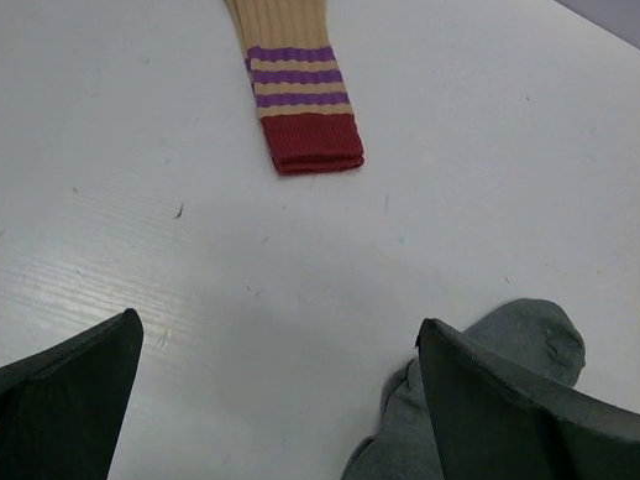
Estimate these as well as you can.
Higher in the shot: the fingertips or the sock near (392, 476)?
the fingertips
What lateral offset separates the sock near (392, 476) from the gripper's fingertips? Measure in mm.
right 71 millimeters
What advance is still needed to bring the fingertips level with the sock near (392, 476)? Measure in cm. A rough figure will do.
around 2 centimeters
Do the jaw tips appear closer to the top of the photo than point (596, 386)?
yes
